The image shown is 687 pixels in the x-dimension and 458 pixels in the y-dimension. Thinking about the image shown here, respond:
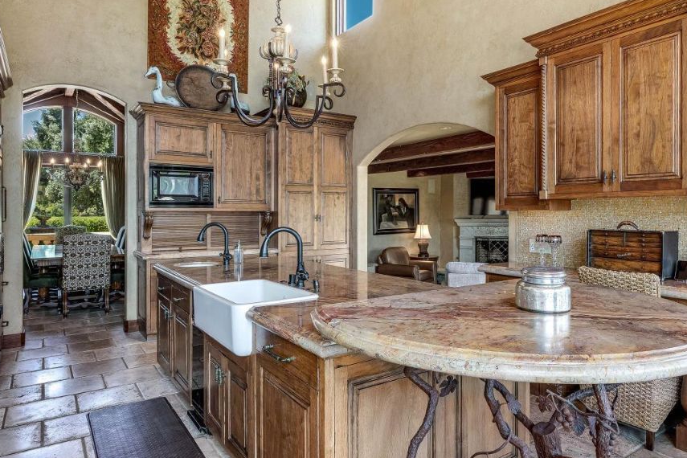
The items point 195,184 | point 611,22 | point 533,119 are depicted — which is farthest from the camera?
point 195,184

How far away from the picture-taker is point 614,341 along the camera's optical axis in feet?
3.40

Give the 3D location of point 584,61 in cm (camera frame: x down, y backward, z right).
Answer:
(-105, -272, 151)

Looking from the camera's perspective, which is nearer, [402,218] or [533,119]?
[533,119]

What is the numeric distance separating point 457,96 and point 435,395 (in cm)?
346

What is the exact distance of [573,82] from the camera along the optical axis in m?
2.79

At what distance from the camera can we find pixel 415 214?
10261 mm

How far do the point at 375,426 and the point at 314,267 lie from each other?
1.81 metres

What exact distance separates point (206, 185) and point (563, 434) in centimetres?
406

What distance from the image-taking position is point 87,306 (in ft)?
21.6

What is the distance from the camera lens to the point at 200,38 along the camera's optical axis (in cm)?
541

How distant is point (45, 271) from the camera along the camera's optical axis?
246 inches

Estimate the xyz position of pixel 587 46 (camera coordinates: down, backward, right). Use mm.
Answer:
(-1132, -2693, 1513)

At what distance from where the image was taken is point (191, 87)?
5.05m

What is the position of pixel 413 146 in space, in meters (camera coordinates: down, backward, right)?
(-1.27, -6.95, 1.09)

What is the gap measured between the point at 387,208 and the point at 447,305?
8.43 m

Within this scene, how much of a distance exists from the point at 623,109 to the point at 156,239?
14.9 feet

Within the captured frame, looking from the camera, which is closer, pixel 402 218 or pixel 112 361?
pixel 112 361

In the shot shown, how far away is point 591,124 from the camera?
2.72 m

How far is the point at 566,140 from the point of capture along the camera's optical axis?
9.40ft

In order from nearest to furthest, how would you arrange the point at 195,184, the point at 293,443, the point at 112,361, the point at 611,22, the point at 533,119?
1. the point at 293,443
2. the point at 611,22
3. the point at 533,119
4. the point at 112,361
5. the point at 195,184

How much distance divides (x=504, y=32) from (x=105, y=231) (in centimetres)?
895

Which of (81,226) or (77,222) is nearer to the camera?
(81,226)
